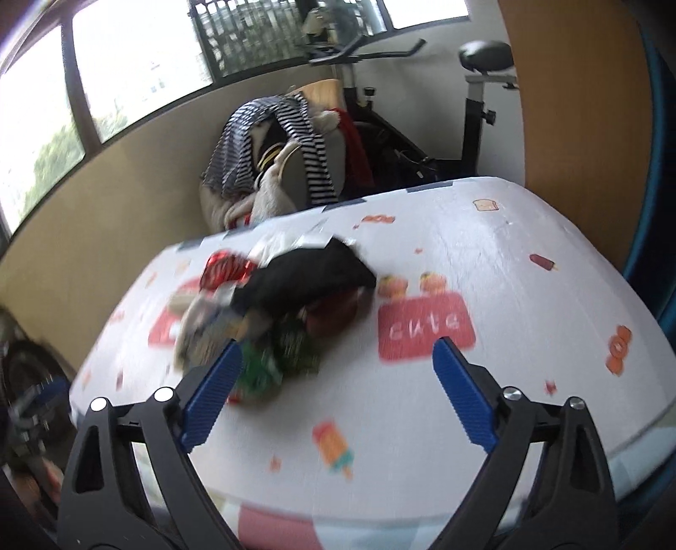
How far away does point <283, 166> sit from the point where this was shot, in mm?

Roughly 669 mm.

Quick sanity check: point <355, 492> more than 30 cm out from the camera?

No.

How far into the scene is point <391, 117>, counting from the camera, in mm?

Roughly 1172 mm.

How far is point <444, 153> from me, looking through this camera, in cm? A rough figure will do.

Roughly 108 cm.

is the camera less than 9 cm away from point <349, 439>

No.

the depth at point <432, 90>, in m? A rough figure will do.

Roughly 0.91 m.

